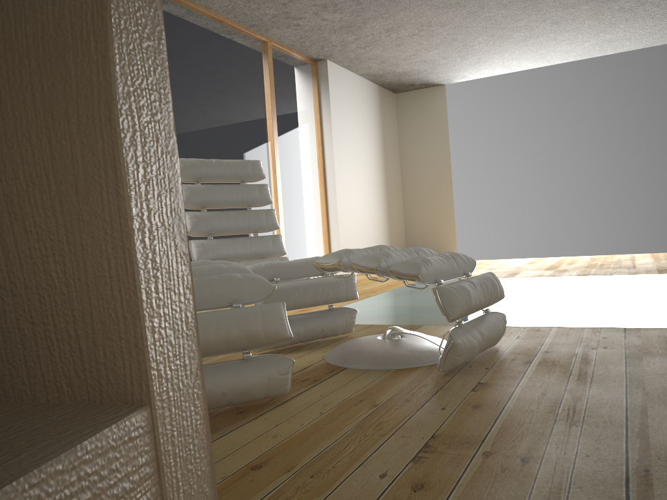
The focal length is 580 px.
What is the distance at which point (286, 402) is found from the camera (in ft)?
5.78

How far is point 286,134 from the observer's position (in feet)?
19.3

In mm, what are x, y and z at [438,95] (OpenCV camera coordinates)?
(1456, -1913, 8039)

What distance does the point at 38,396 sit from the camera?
0.26 metres

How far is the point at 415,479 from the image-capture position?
1158mm

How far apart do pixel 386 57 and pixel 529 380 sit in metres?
5.33

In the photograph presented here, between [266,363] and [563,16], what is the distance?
521cm

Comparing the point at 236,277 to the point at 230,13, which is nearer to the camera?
the point at 236,277

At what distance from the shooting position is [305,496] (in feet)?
3.66

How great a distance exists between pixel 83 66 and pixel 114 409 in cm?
14

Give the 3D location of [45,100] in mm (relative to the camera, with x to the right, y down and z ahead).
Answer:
(-120, -55, 240)

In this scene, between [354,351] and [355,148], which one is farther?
[355,148]

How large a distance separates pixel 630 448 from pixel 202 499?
1232 millimetres

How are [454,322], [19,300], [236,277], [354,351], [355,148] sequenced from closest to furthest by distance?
[19,300], [236,277], [354,351], [454,322], [355,148]

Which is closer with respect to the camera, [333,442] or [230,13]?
[333,442]

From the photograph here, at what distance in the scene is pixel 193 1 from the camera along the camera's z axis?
184 inches

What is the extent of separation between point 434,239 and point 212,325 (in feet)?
22.0

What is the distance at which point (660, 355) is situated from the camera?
6.59ft

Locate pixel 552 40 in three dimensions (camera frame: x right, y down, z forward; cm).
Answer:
(241, -211, 634)

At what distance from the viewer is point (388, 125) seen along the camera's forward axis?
315 inches

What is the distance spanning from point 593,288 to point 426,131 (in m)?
4.57

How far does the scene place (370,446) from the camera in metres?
1.35

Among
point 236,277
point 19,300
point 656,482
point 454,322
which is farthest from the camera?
point 454,322
